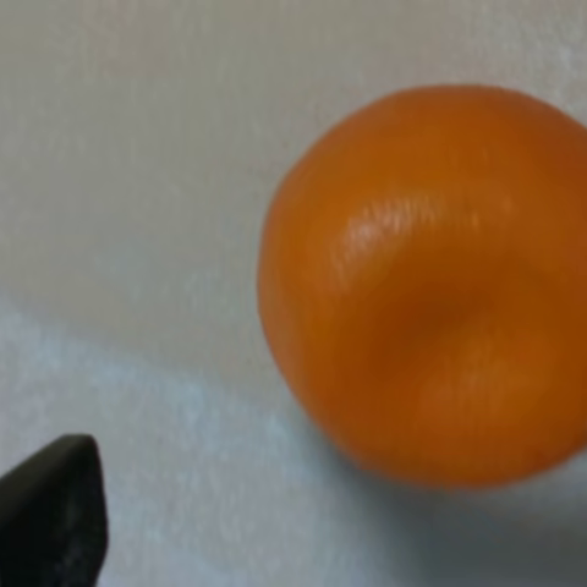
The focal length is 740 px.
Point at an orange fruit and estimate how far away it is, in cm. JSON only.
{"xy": [488, 373], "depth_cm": 12.5}
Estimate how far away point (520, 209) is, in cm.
11.6
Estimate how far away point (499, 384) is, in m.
0.12
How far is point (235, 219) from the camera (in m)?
0.18
